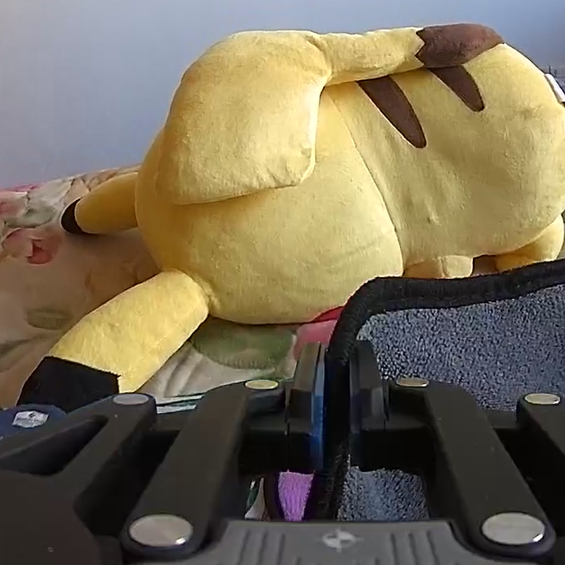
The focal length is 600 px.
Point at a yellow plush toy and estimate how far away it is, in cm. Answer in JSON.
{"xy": [306, 166], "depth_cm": 40.5}
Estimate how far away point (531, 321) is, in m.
0.17
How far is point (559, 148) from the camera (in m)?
0.46
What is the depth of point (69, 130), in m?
1.37
